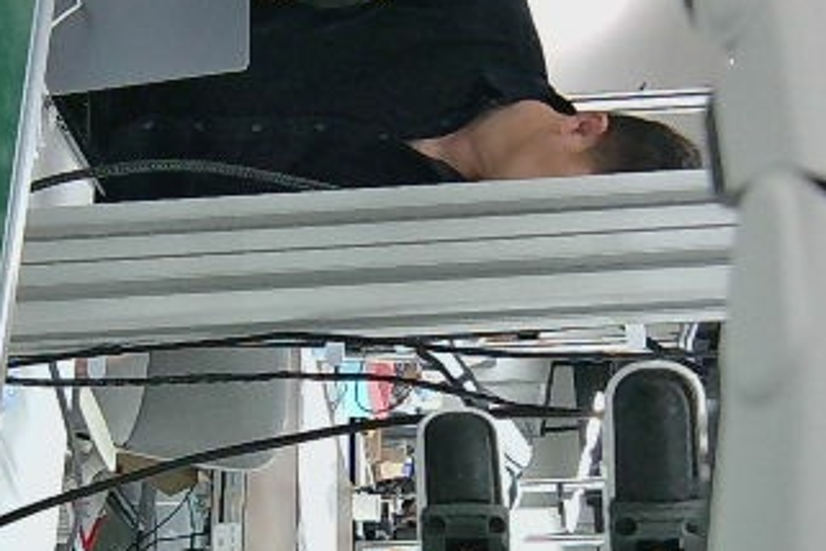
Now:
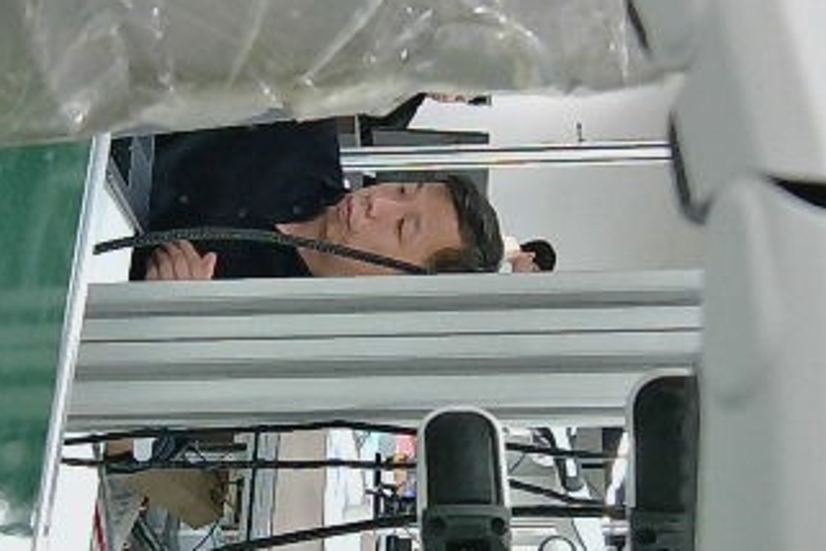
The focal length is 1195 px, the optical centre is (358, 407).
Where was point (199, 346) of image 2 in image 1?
[156, 263]
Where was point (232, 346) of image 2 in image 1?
[189, 262]
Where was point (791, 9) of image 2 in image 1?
moved
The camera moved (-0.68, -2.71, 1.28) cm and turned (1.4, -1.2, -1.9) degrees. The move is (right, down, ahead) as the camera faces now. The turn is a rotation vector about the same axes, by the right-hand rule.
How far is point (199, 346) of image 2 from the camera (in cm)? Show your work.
Same point in image 1: (156, 263)
Lens distortion: small
With the camera's turn undone = (156, 263) rotated by (-1.4, 1.2, 1.9) degrees = (187, 287)
Parallax in y = 287 - 346 = -59 px
Pixels from centre = 287 - 407 = -120 px
Depth = (focal length · move down - pixels from centre · move ahead) / parallax = (1195 · (-2.71) - (-120) · 1.28) / (-59) = (-3238.45 - (-153.6)) / (-59) = -3084.85 / (-59) = 52.3 cm
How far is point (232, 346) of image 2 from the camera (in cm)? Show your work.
Same point in image 1: (189, 262)
Lens distortion: small
With the camera's turn undone = (189, 262) rotated by (-1.4, 1.2, 1.9) degrees = (219, 287)
Parallax in y = 287 - 346 = -59 px
Pixels from centre = 287 - 407 = -120 px
Depth = (focal length · move down - pixels from centre · move ahead) / parallax = (1195 · (-2.71) - (-120) · 1.28) / (-59) = (-3238.45 - (-153.6)) / (-59) = -3084.85 / (-59) = 52.3 cm
